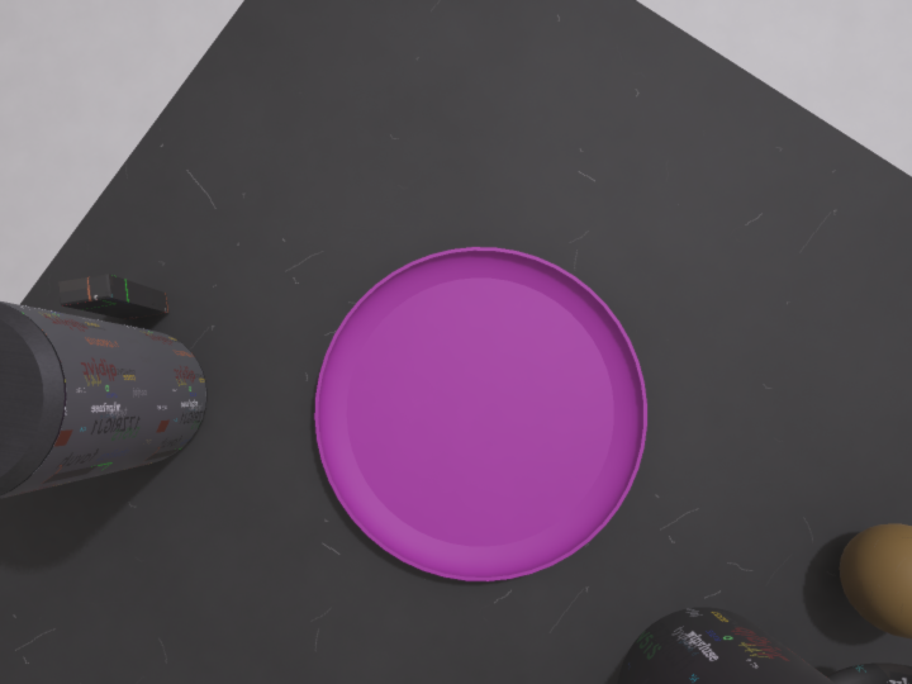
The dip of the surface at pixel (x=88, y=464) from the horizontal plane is 90°.
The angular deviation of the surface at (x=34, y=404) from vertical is 90°.
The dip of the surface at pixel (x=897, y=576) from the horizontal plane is 40°.
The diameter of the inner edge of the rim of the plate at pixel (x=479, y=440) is 154 millimetres.
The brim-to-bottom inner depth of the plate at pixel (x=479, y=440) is 10 millimetres.
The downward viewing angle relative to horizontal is 86°.
